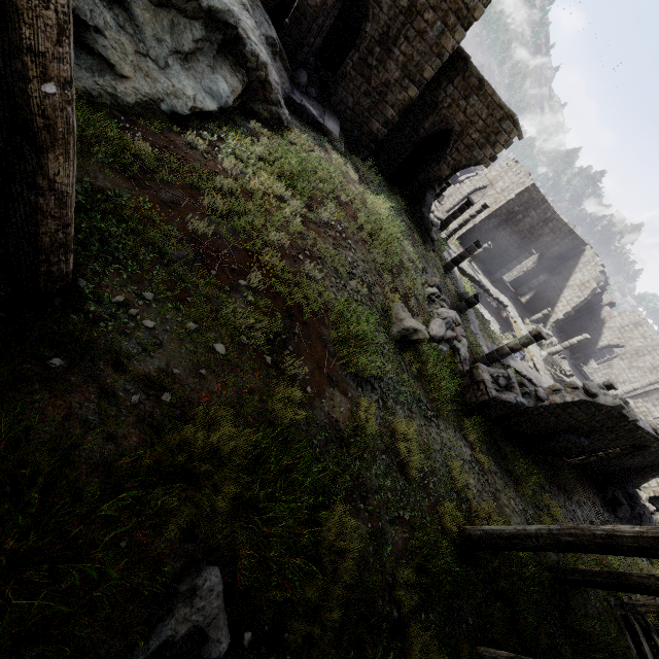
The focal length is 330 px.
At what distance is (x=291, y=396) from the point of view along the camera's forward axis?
4676 millimetres

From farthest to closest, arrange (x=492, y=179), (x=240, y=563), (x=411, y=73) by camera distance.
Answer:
1. (x=492, y=179)
2. (x=411, y=73)
3. (x=240, y=563)

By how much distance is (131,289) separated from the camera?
140 inches

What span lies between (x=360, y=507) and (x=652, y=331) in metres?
40.6

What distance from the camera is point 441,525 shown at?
6.96m

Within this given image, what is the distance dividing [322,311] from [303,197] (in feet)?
12.4

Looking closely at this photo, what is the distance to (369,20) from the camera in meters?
13.2

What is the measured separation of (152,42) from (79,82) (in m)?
2.11

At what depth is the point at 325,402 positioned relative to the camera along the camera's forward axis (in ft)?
17.9

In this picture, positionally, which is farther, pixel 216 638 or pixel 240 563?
pixel 240 563

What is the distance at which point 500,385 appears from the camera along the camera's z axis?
450 inches

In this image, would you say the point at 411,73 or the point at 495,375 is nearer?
the point at 495,375

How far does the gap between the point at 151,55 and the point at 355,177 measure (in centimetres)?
816

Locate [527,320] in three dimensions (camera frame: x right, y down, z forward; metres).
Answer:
(17.19, -0.76, 28.58)

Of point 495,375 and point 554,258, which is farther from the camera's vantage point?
point 554,258

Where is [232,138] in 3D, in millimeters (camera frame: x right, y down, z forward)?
(-2300, -4515, 7789)

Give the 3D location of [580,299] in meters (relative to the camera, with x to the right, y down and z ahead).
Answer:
(22.00, -2.66, 28.91)

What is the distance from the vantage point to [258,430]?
4.12 m

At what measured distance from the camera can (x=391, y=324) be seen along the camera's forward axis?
9125mm

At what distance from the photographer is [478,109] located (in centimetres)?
1631

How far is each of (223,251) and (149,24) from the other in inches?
203

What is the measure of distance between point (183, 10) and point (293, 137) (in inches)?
175

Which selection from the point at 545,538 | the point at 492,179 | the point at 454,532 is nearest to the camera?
the point at 545,538
